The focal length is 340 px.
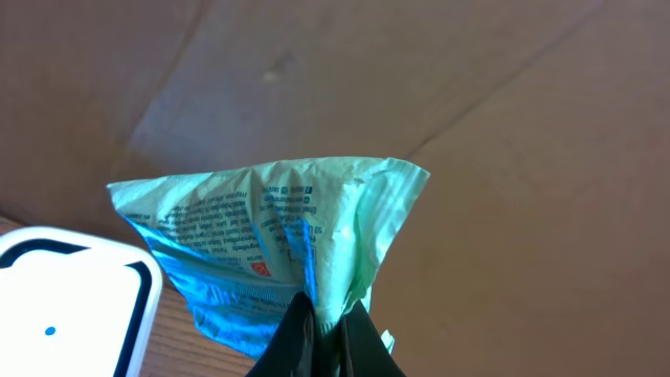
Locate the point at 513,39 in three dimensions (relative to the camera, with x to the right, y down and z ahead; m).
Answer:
(0.098, -0.079, 0.181)

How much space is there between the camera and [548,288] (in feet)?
1.018

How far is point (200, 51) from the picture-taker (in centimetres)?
19.2

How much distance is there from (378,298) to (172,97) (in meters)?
0.249

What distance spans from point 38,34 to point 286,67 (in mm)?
141

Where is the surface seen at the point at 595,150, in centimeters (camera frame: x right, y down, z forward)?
(17.2, -2.4, 22.0)

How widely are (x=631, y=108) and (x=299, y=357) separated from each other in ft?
0.806

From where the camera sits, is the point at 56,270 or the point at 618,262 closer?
the point at 56,270

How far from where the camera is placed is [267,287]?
0.333ft

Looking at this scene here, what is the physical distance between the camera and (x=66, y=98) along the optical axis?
214mm

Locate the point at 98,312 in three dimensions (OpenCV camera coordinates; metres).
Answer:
(-0.128, 0.069, 0.184)

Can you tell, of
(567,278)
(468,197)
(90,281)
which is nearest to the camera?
(90,281)

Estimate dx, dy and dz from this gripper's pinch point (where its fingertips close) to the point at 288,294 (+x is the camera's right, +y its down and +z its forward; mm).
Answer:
(-12, -4, 3)

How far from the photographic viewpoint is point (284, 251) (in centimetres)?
9.3

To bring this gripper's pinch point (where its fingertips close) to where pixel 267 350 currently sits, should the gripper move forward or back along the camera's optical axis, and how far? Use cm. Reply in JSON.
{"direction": "back", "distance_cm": 3.2}

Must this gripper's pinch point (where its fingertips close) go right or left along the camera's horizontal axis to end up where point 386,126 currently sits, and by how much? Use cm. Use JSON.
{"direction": "right", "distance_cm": 3.5}

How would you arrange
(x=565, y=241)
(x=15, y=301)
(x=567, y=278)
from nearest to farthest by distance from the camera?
(x=15, y=301)
(x=565, y=241)
(x=567, y=278)

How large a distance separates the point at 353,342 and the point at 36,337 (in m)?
0.185

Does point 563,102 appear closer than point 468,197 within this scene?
Yes

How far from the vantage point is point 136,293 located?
198 mm

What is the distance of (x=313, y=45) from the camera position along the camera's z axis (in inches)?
7.41

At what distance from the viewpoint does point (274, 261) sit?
0.315 ft

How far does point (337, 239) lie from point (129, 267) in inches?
6.92

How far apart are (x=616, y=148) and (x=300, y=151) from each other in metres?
0.206

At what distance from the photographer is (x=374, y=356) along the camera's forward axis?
0.198 ft

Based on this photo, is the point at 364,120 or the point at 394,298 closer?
the point at 364,120

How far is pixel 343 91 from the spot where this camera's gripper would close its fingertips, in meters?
0.143
